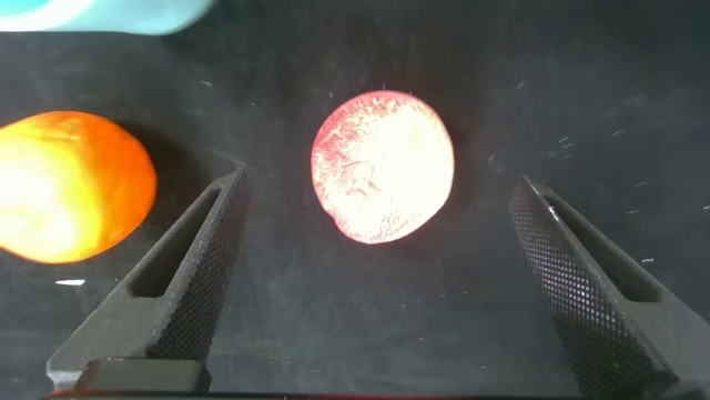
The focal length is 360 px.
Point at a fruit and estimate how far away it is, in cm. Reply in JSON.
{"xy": [78, 172], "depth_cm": 15.8}
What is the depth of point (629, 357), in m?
0.071
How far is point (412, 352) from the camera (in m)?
0.267
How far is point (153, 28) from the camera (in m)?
0.154
